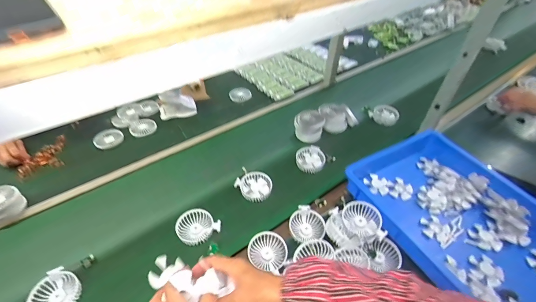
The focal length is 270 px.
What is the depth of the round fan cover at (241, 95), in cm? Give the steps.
Endpoints: (228, 95), (251, 95)
Actual size: about 10.0 cm
Apparent size = 251 - 228 = 23 px
Depth = focal length * actual size / apparent size = 270 * 10.0 / 23 = 117.4 cm
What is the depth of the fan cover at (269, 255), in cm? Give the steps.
Endpoints: (267, 230), (267, 271)
Actual size: about 9.7 cm
Apparent size = 271 - 230 = 41 px
Depth = focal length * actual size / apparent size = 270 * 9.7 / 41 = 63.9 cm
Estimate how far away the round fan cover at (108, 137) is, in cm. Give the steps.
Endpoints: (94, 145), (123, 133)
Actual size: about 10.8 cm
Apparent size = sqrt((123 - 94)^2 + (145 - 133)^2) = 31 px
Depth = focal length * actual size / apparent size = 270 * 10.8 / 31 = 94.1 cm
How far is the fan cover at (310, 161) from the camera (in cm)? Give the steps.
Endpoints: (295, 159), (326, 159)
Actual size: about 10.2 cm
Apparent size = 326 - 295 = 31 px
Depth = focal length * actual size / apparent size = 270 * 10.2 / 31 = 88.8 cm
